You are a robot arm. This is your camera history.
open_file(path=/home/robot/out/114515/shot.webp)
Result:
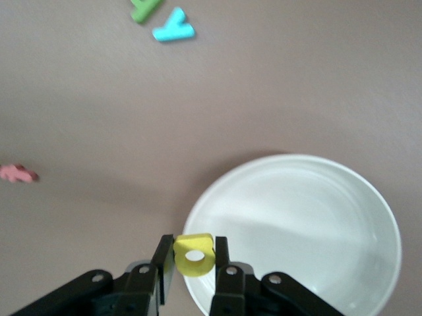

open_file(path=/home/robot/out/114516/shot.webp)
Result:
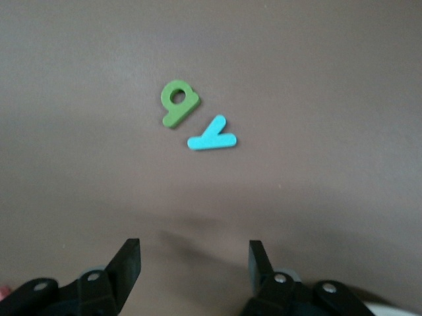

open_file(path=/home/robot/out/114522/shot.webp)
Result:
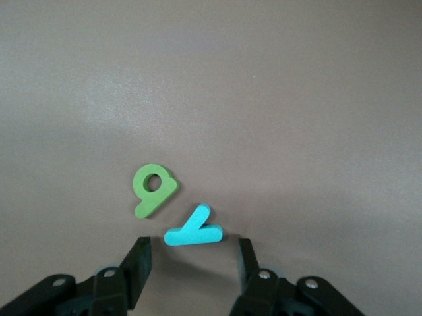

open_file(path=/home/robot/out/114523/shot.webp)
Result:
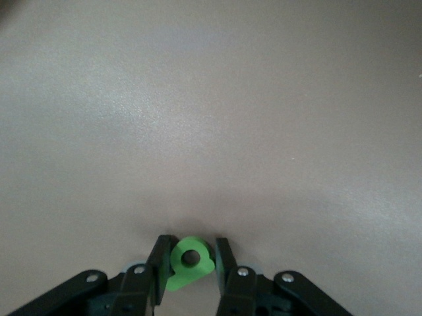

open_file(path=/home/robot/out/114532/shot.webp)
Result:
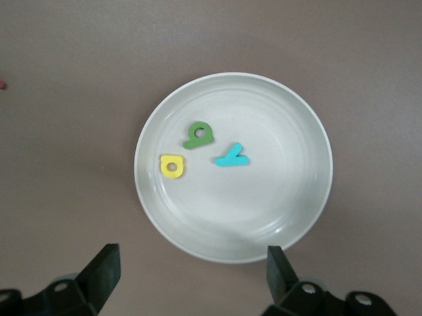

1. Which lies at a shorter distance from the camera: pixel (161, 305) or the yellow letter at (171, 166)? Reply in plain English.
Depth-wise, of pixel (161, 305) and the yellow letter at (171, 166), the nearer is the yellow letter at (171, 166).
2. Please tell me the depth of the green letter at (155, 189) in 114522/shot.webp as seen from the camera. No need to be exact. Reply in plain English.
The scene depth at the green letter at (155, 189) in 114522/shot.webp is 16 centimetres.
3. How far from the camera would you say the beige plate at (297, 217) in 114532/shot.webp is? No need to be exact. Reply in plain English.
The estimated depth of the beige plate at (297, 217) in 114532/shot.webp from the camera is 27 centimetres.
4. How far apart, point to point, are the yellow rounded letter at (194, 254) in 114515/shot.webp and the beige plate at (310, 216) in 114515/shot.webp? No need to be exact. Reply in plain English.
The 3D distance between the yellow rounded letter at (194, 254) in 114515/shot.webp and the beige plate at (310, 216) in 114515/shot.webp comes to 14 centimetres.
